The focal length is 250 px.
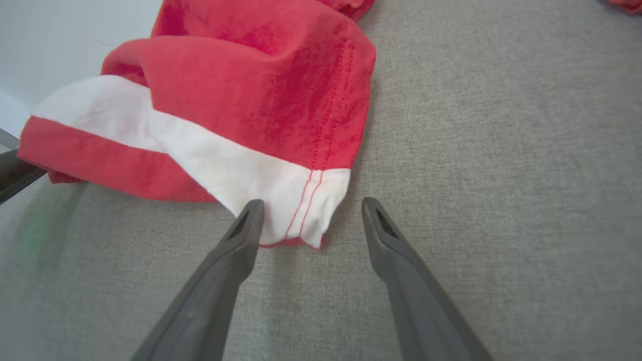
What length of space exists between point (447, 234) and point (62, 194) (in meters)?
0.308

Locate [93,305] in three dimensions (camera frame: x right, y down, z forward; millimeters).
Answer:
(-138, 65, 144)

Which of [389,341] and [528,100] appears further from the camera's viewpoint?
[528,100]

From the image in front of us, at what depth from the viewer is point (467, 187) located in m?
0.102

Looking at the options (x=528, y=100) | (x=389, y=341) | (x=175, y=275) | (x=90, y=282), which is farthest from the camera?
(x=90, y=282)

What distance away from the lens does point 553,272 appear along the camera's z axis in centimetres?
8.1

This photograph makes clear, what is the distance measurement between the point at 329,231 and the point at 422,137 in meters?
0.064

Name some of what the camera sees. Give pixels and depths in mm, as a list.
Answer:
- garment [261,90]: 108 mm

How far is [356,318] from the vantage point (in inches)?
3.76

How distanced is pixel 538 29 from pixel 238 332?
0.220 m

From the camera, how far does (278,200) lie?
11.4 cm

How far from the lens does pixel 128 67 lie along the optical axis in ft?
0.460

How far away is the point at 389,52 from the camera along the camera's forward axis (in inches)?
6.14

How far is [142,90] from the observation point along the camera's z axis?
0.142 m

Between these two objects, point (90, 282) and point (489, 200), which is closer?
point (489, 200)

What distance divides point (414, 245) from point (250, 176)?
0.078 meters

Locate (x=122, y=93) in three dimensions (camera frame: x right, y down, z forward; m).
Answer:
(-0.116, -0.062, 0.140)

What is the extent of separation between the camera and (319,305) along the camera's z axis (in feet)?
0.334
